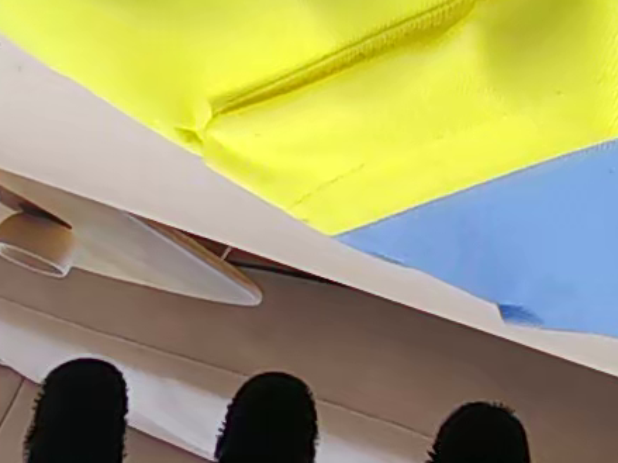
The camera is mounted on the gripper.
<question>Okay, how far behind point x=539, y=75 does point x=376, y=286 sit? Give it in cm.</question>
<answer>About 41.4 cm.</answer>
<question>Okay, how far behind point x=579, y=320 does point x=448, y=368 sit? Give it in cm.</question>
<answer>About 30.9 cm.</answer>
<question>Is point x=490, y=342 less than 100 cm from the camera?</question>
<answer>Yes.</answer>
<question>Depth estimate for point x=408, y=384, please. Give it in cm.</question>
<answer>About 61.5 cm.</answer>
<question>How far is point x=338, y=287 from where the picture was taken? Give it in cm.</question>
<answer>About 67.5 cm.</answer>
